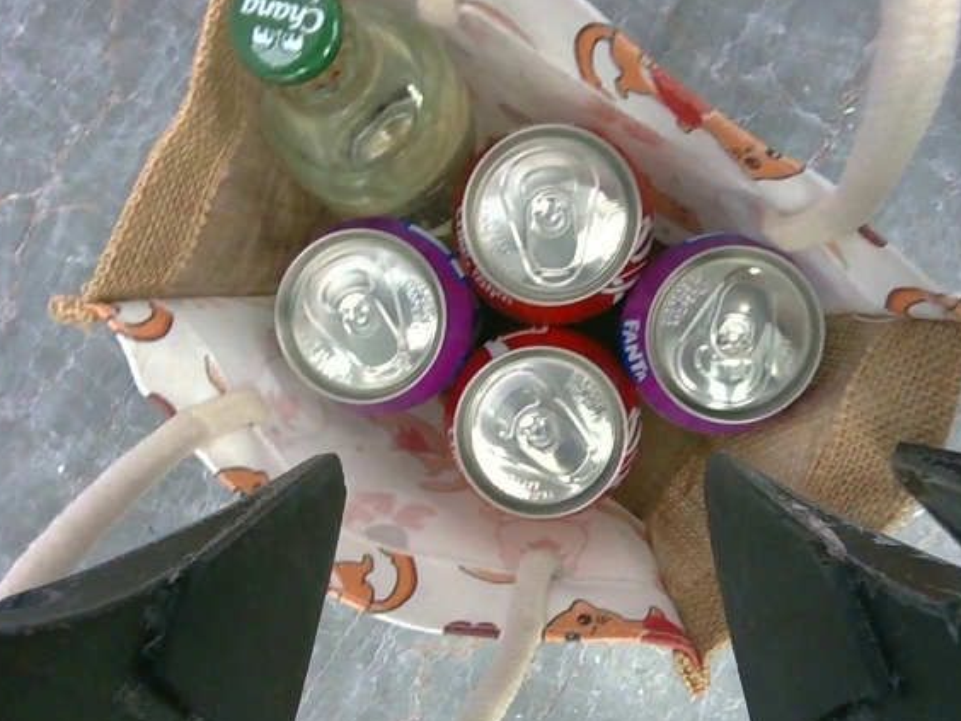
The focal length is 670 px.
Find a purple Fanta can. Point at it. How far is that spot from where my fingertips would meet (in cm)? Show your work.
Where the fingertips would meet: pixel (519, 461), depth ~ 14.9 cm
Purple Fanta can: pixel (374, 309), depth ~ 20.6 cm
Forward = object depth - fingertip depth = 20.6 - 14.9 = 5.7 cm
Right of the fingertips ~ -4.6 cm
Down from the fingertips ~ -4.0 cm
Distance = sqrt(forward**2 + right**2 + down**2) = sqrt(5.7**2 + (-4.6)**2 + (-4.0)**2) = 8.3 cm
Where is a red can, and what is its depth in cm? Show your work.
Position in the image: (551, 219)
Edges: (553, 125), (553, 323)
Apparent span = 323 - 125 = 198 px
True span ~ 6.0 cm
Distance = focal length * true span / apparent span = 670 * 6.0 / 198 = 20.3 cm
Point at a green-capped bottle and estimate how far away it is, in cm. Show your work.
Position in the image: (367, 103)
Edges: (306, 186), (387, 9)
Apparent span = sqrt((387 - 306)**2 + (186 - 9)**2) = 195 px
True span ~ 5.6 cm
Distance = focal length * true span / apparent span = 670 * 5.6 / 195 = 19.2 cm
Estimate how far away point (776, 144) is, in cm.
30.6
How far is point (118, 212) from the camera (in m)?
0.322
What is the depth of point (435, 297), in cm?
20.6
